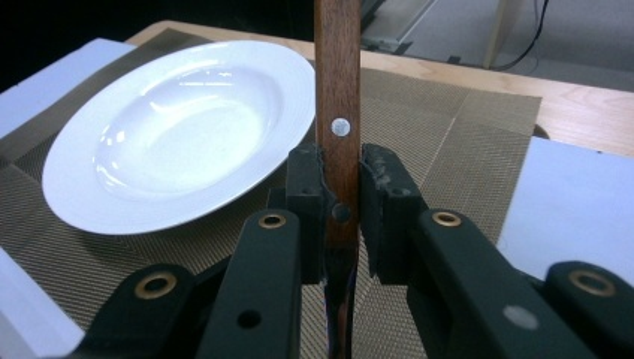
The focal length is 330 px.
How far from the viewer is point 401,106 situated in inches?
10.60

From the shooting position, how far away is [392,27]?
1737mm

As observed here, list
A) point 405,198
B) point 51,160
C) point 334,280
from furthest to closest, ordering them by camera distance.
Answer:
point 51,160 → point 334,280 → point 405,198

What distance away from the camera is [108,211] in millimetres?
204

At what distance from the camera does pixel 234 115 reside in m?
0.283

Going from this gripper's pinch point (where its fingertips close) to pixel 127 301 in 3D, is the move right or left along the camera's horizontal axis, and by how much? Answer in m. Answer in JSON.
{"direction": "left", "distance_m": 0.040}

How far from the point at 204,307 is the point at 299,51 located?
37.1 cm

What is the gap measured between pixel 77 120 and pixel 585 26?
197.5 centimetres

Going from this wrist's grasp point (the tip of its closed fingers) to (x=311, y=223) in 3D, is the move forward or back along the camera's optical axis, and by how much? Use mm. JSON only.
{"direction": "back", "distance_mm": 33}

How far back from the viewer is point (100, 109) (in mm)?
281

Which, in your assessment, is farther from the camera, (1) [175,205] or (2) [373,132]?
(2) [373,132]

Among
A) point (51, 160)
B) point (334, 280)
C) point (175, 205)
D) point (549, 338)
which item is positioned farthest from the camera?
point (51, 160)

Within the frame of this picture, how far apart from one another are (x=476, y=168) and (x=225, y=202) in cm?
16.4

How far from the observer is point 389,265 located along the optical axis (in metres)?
0.082

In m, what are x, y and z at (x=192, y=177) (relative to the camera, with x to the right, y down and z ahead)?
(-0.094, -0.002, 0.245)

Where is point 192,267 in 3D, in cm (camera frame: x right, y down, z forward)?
(-7.8, 5.5, 20.4)

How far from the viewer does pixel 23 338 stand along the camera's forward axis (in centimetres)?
19.2

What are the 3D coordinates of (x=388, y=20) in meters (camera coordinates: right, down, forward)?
(0.397, -0.884, 1.799)

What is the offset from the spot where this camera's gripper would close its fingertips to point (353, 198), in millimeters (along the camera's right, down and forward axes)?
(2, -1, -15)

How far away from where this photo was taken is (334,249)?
0.098 m

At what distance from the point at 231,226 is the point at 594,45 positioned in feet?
5.922

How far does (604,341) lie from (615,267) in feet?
0.531

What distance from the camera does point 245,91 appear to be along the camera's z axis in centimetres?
29.0

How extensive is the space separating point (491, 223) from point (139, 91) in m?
0.306

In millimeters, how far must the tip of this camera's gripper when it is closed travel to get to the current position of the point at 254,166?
105

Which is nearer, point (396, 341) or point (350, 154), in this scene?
point (350, 154)

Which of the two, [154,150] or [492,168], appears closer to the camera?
[492,168]
